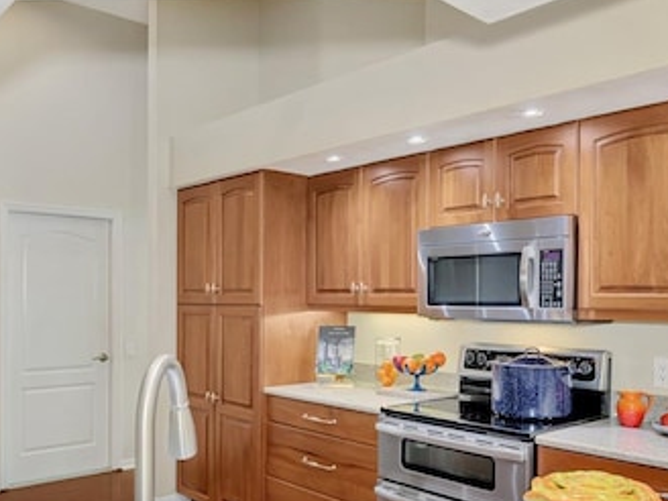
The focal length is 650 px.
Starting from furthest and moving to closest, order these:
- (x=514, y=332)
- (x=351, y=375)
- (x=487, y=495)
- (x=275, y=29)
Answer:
(x=275, y=29) > (x=351, y=375) > (x=514, y=332) > (x=487, y=495)

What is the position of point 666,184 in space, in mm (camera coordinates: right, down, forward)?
(1191, -232, 2401)

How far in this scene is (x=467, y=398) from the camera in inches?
126

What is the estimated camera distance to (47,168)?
4.82 m

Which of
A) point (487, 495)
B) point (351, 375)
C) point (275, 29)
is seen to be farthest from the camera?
point (275, 29)

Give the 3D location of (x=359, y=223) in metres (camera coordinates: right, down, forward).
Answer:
(0.13, -0.14, 3.55)

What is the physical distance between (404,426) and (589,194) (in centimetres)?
122

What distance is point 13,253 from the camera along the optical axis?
15.2 feet

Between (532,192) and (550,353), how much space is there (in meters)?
0.76

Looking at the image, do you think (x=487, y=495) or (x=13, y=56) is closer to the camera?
(x=487, y=495)

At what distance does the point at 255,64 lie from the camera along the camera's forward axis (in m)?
4.77

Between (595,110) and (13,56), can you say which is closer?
(595,110)

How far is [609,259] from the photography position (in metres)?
2.54

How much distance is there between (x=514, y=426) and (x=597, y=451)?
1.16 feet

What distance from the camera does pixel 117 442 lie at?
16.4 feet

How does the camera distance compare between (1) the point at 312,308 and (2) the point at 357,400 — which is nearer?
(2) the point at 357,400

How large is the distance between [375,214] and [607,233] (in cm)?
124

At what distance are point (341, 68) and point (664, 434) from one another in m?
2.90

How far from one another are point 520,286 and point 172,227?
2.46 meters

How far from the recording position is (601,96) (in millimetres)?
2410

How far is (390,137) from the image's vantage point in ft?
9.87

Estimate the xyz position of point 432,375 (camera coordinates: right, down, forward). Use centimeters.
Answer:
(53, 69, 352)

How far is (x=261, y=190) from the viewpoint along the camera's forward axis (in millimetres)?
3678
